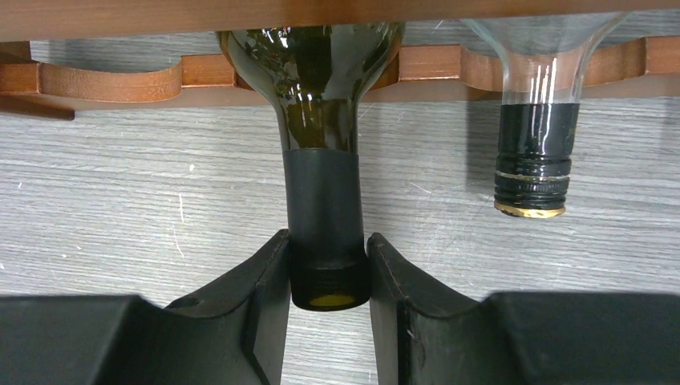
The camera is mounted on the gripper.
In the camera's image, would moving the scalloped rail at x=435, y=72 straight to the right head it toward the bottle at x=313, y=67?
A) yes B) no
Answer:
B
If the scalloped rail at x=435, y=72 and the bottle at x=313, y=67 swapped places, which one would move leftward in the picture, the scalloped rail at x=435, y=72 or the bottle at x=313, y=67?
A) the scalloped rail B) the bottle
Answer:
A
